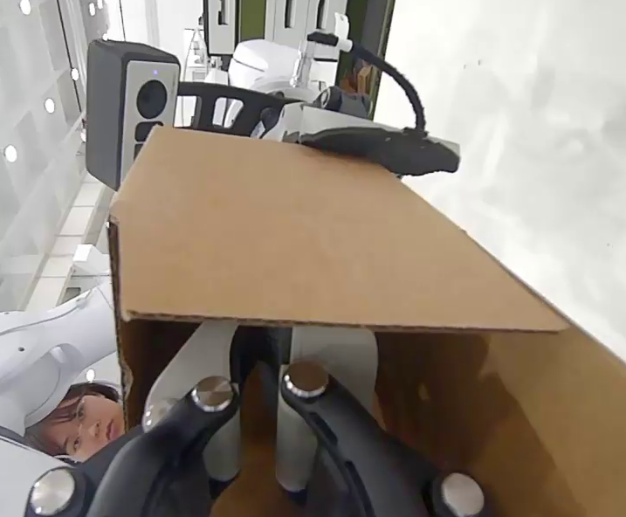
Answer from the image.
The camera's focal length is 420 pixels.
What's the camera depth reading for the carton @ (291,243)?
0.084m

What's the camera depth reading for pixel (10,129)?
4.697m

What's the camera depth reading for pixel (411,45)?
0.483m

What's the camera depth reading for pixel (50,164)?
5.458m

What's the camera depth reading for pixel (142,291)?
0.061m

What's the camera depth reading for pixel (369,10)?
1.050m

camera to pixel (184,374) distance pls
0.091m

